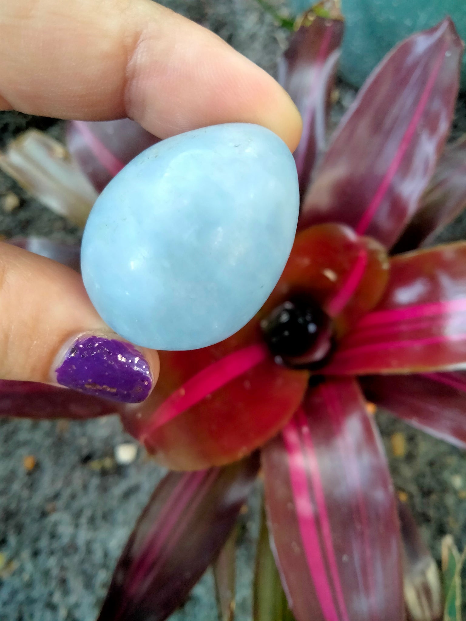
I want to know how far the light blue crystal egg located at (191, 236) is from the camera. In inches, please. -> 3.7 inches
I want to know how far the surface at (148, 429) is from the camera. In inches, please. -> 4.9 inches
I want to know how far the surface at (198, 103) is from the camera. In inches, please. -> 4.9 inches
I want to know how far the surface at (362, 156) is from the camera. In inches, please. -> 5.4 inches
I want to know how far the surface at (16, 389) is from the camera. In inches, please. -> 5.4 inches
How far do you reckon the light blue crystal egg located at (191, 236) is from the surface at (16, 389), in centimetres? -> 6.6 centimetres
